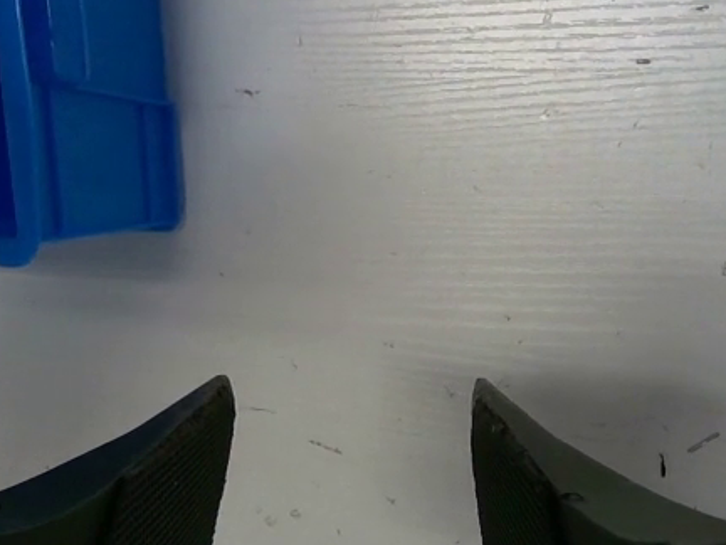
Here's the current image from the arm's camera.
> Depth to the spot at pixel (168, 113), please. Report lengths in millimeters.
Along the camera's viewing axis, the spot at pixel (168, 113) is 285 mm out.
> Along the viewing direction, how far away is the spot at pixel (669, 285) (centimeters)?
From where the picture was taken, the spot at pixel (669, 285) is about 22.4 cm away.
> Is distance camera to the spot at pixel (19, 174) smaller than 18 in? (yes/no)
yes
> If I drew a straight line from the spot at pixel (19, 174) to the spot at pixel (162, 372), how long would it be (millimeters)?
The Euclidean distance from the spot at pixel (19, 174) to the spot at pixel (162, 372) measures 129 mm.
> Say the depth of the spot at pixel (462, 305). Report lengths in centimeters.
In camera coordinates, the spot at pixel (462, 305) has a depth of 25.4 cm.
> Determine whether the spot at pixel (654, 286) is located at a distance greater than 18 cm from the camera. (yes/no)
yes
